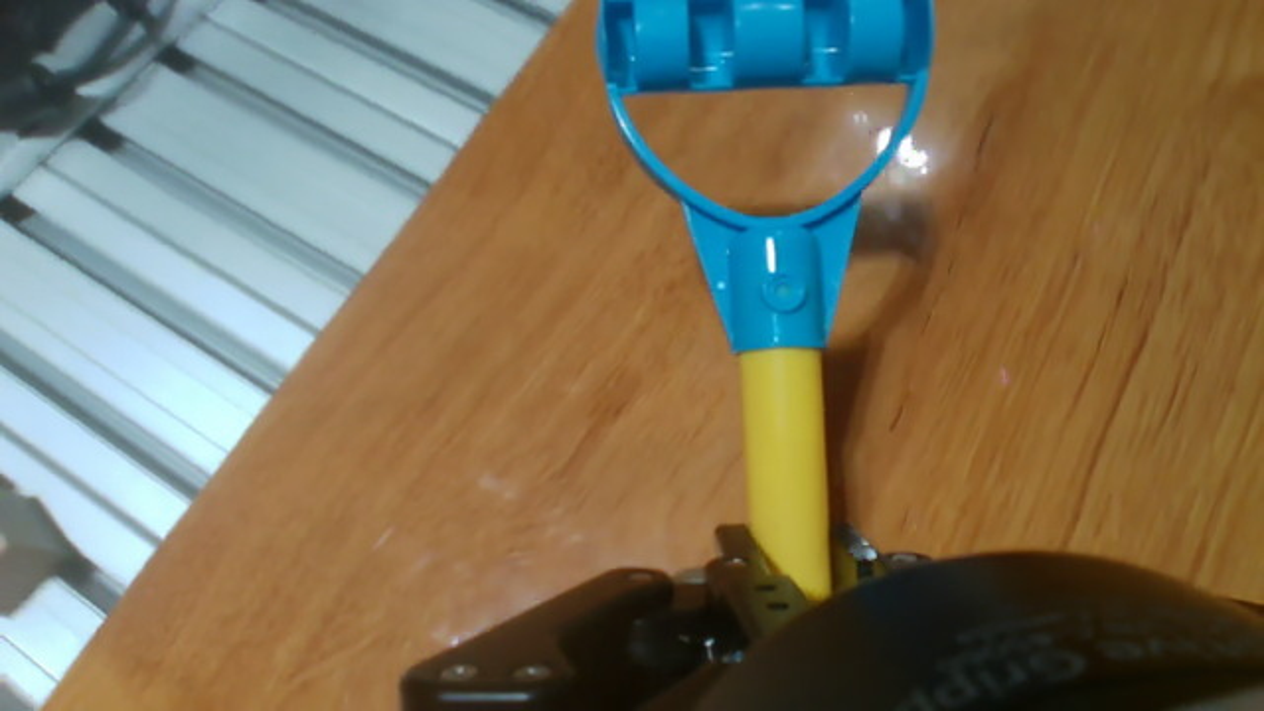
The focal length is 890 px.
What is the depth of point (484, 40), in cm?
36.7
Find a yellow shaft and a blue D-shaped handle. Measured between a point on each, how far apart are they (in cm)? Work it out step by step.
Yellow shaft: at (783, 401), depth ~ 17.1 cm
Blue D-shaped handle: at (826, 38), depth ~ 18.3 cm
Difference in the image plane ~ 7.5 cm
Depth difference = 18.3 - 17.1 = 1.2 cm
Straight-line distance = sqrt(difference in the image plane**2 + depth difference**2) = sqrt(7.5**2 + 1.2**2) = 7.6 cm
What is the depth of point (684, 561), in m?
0.29
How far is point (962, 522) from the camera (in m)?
0.28
